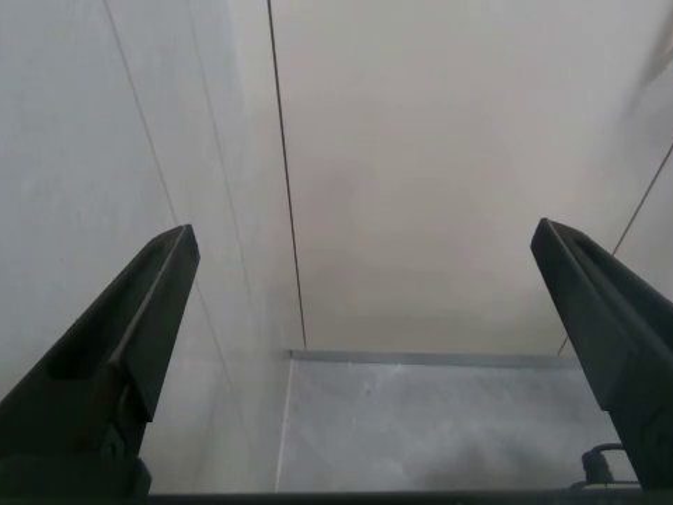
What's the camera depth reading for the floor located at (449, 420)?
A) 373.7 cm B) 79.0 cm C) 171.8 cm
B
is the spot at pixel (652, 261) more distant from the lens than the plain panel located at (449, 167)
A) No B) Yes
B
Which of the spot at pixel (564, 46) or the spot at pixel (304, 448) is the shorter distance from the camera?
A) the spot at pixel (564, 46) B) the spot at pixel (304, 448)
A
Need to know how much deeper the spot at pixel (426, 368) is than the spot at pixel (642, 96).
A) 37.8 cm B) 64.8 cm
A
